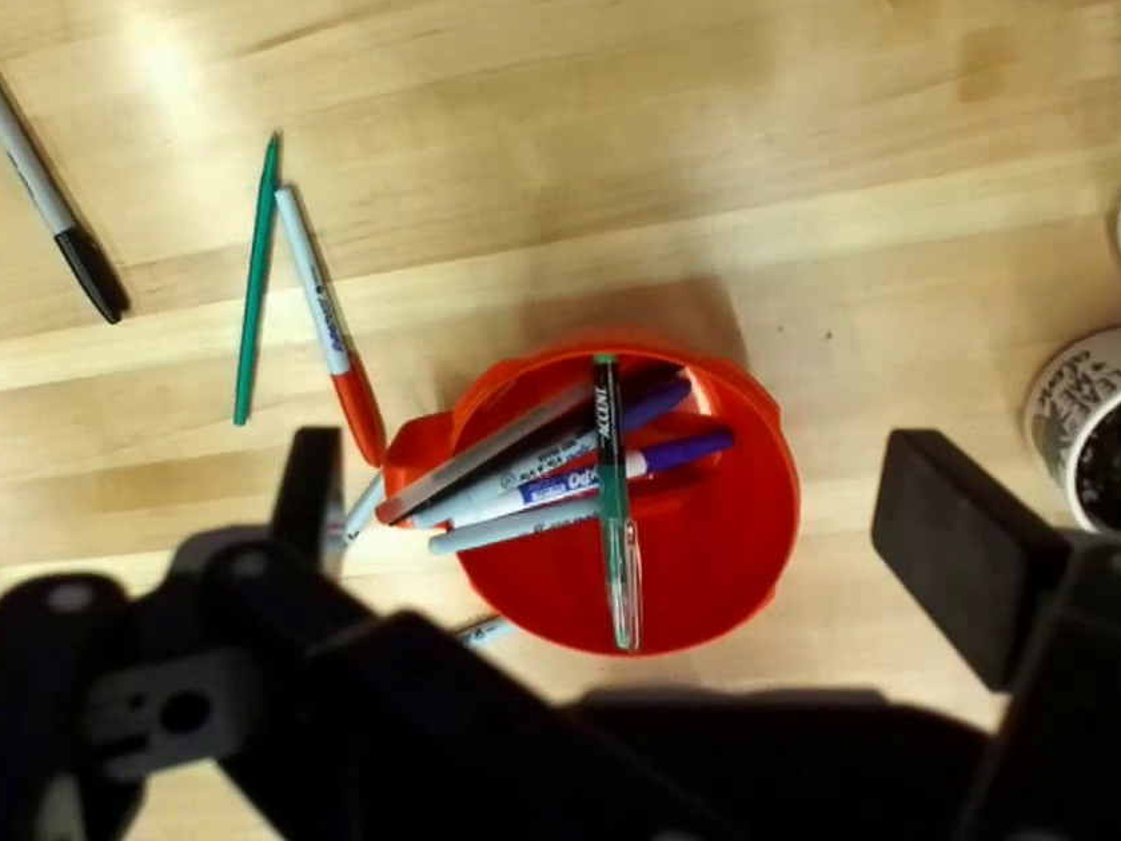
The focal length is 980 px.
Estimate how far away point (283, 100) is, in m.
0.432
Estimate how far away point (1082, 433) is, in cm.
35.9
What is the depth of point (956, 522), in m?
0.137
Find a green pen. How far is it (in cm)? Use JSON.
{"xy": [270, 164], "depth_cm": 44.1}
